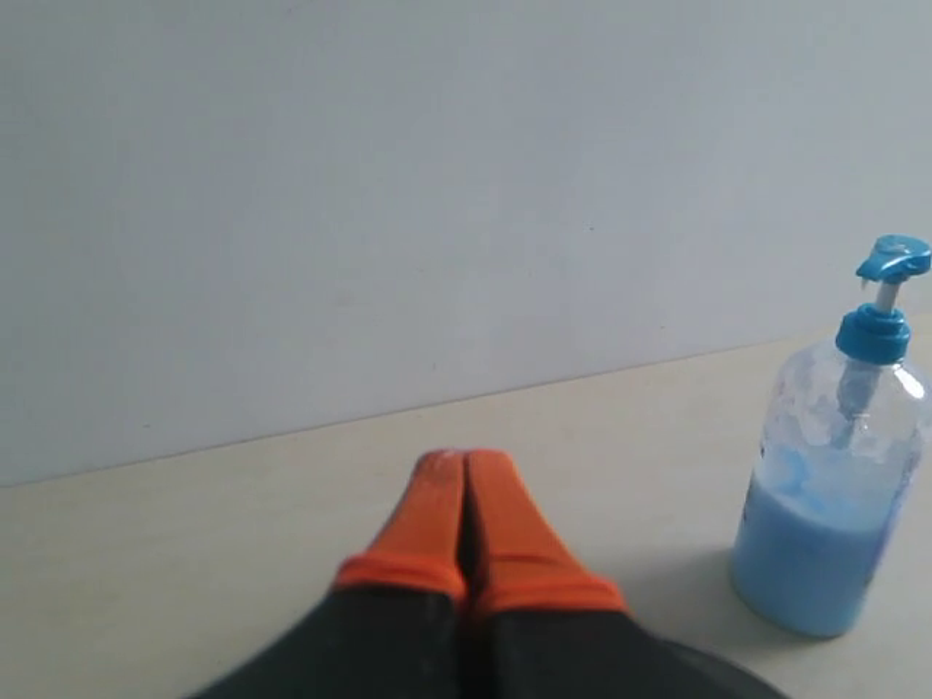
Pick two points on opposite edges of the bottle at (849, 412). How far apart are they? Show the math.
True span ≈ 25.3 cm
Edges: (774, 620), (913, 239)
Span in pixels = √((913 - 774)² + (620 - 239)²) = 406 px
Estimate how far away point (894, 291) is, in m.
0.39
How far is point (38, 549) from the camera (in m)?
0.52
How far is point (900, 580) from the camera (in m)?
0.50
